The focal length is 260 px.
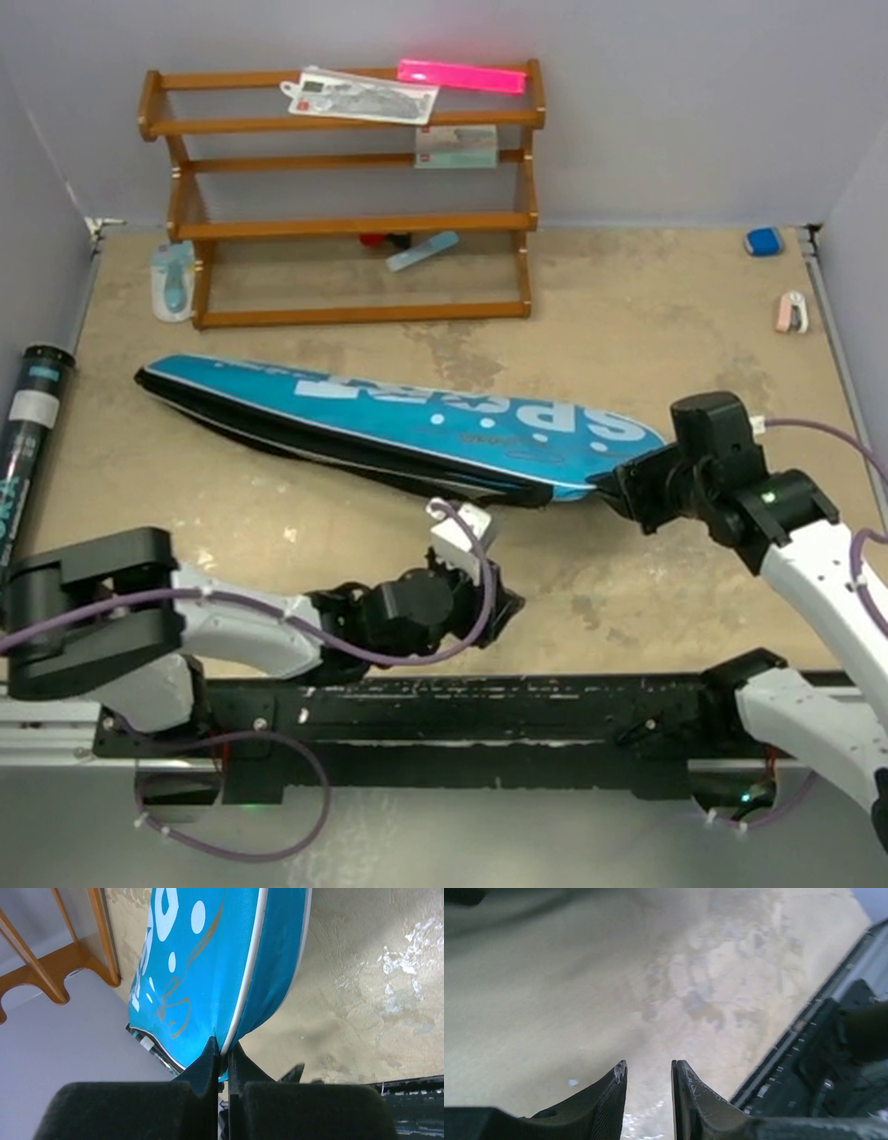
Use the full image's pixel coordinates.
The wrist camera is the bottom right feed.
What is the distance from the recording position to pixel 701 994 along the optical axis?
9.63 inches

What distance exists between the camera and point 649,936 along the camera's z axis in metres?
0.239

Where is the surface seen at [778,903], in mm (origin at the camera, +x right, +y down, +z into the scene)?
(147, -144, 340)

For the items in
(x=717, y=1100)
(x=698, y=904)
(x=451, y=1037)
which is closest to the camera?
(x=717, y=1100)

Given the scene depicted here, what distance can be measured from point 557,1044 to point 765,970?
0.752 feet

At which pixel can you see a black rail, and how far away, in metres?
(784, 1052), 0.267 metres

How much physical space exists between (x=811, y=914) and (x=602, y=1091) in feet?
1.292

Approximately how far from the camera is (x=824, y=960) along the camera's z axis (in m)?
0.350

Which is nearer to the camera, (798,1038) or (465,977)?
(465,977)

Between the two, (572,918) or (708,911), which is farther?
(708,911)

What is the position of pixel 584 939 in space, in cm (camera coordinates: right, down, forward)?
(-6.6, -6.0, 21.1)

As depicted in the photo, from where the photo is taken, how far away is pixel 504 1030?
169mm

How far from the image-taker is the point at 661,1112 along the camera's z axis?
0.197 metres

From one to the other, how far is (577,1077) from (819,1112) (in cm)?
23.6

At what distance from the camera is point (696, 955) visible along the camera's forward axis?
0.838 ft

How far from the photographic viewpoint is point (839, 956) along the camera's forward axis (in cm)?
37.0

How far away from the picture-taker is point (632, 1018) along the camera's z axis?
209mm

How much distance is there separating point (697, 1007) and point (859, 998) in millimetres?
253
